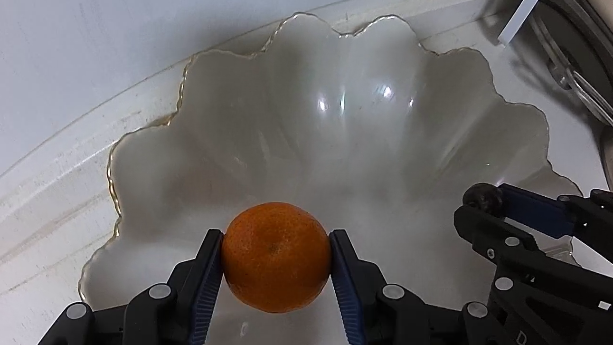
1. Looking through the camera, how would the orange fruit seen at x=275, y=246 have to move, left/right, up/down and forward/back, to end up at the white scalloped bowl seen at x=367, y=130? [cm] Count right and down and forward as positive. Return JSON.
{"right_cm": 6.2, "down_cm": -5.1, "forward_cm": 9.1}
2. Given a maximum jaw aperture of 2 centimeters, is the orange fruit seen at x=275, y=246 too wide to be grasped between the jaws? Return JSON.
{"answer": true}
